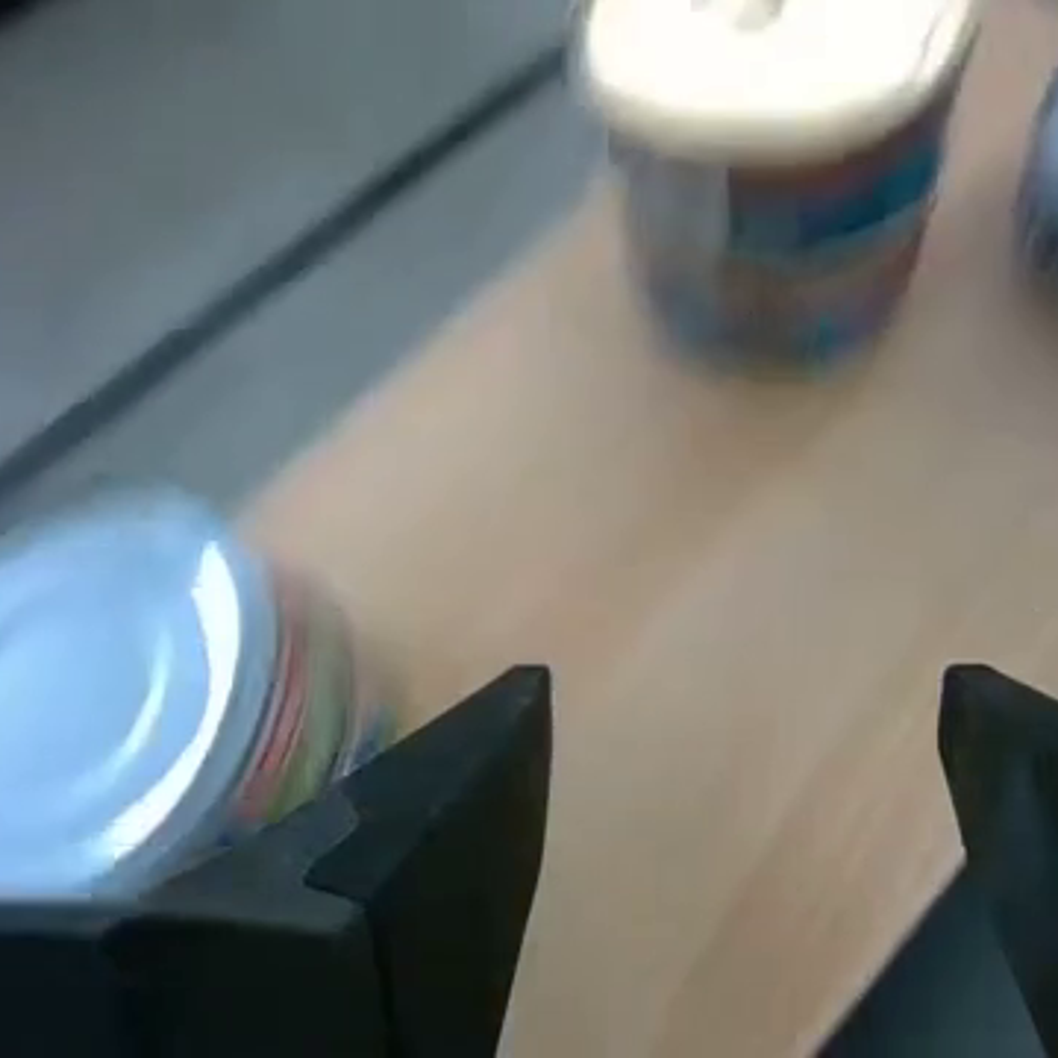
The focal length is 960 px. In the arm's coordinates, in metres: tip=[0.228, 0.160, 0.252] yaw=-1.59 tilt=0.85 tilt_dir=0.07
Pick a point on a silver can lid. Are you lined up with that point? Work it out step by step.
Silver can lid: pixel (51, 715)
Going straight down, the gripper lands at: (765, 863)
Offset right in the image ≈ -0.122 m
Offset up in the image ≈ 0.016 m
Image right, in the arm's axes = (cos(yaw), sin(yaw)) = (cos(-1.59), sin(-1.59)) = (-0.019, -1.000)
Image up, in the arm's axes = (-sin(yaw), cos(yaw)) = (1.000, -0.019)
Move = offset right × image right + offset up × image up = -0.122 × (-0.019, -1.000) + 0.016 × (1.000, -0.019) = (0.018, 0.122) m
New position = tip + move = (0.228, 0.160) + (0.018, 0.122) = (0.246, 0.282) m
Distance to move = √(0.018² + 0.122²) = 0.123 m
Lined up (within 0.02 m)? 0.123 ≥ 0.02, so no
